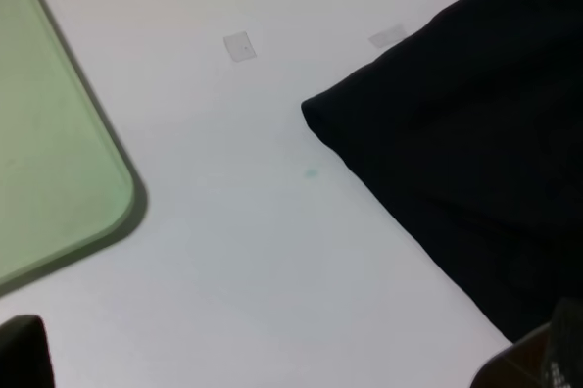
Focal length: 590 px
What is the forward (approach-axis) distance from the jaw tips to the dark cloth near x=460, y=127?
=> 31.8 cm
Is the dark cloth near x=460, y=127 left or right of the robot hand?
=> Right
